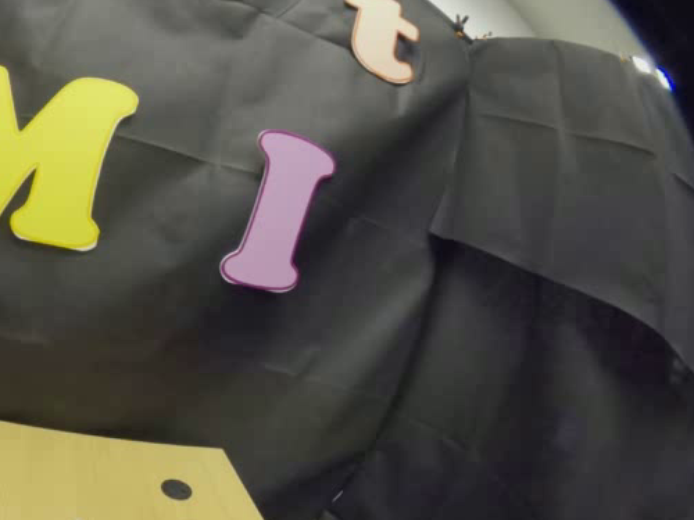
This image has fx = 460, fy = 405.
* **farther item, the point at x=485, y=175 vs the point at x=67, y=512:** the point at x=485, y=175
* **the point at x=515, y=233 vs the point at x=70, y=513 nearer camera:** the point at x=70, y=513
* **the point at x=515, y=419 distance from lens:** 89 cm
